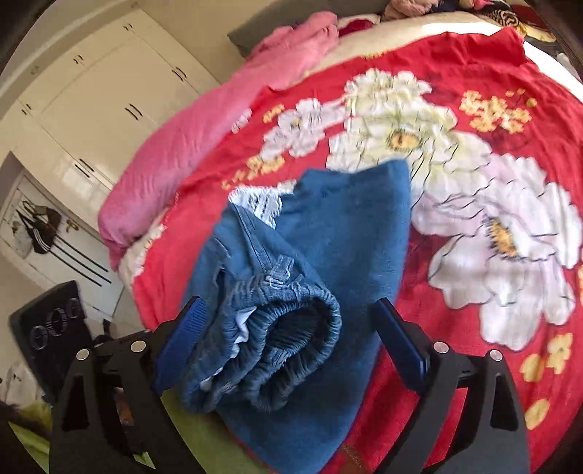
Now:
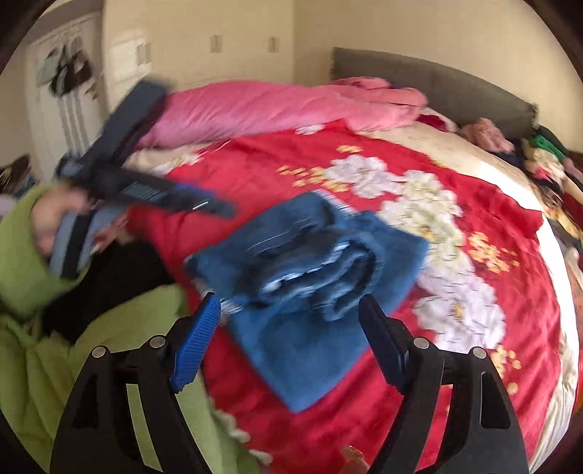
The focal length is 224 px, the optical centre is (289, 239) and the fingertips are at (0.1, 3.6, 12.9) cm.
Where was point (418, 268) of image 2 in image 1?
[407, 210]
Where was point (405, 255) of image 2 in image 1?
[377, 204]
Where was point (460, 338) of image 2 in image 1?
[523, 287]
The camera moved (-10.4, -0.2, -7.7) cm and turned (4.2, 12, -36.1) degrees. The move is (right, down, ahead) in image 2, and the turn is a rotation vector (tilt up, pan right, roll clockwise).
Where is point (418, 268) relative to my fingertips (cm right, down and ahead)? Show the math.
Match in image 1: (407, 210)
Lens distortion: too large to triangulate
Depth ≈ 21.6 cm
Right of the camera ≈ 14.2 cm
Down from the camera ≈ 3.2 cm
Offset = (right, down, depth) - fingertips = (14.2, 3.2, 21.6) - (0.1, 3.6, 12.9) = (14.1, -0.4, 8.7) cm
Between the fingers? no
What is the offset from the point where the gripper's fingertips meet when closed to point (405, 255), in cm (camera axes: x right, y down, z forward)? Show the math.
Match in image 1: (377, 204)
Lens distortion: too large to triangulate
Depth ≈ 22.7 cm
Right of the camera ≈ 13.0 cm
Down from the camera ≈ 1.8 cm
Offset = (right, down, depth) - fingertips = (13.0, 1.8, 22.7) - (0.1, 3.6, 12.9) = (12.9, -1.8, 9.8) cm
Between the fingers? no
